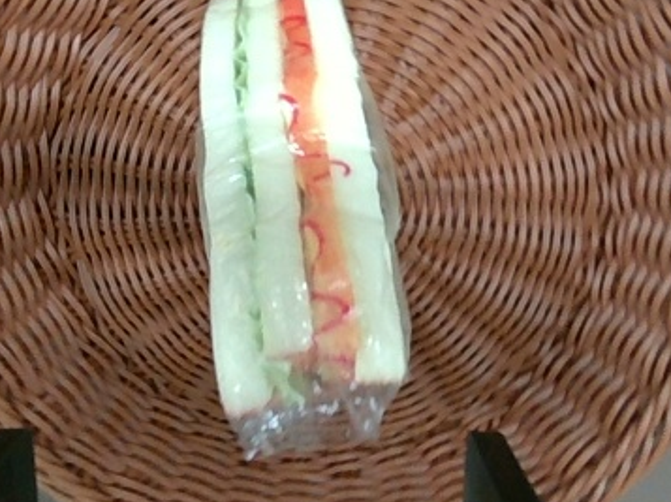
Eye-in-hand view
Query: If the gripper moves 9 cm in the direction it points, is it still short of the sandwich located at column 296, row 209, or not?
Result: No.
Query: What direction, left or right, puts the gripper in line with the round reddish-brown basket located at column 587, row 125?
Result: right
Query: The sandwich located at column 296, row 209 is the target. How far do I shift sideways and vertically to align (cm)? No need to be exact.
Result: right by 1 and up by 5
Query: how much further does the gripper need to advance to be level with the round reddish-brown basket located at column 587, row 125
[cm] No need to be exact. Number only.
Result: 13
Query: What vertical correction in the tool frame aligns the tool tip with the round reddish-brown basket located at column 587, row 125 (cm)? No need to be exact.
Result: up by 6
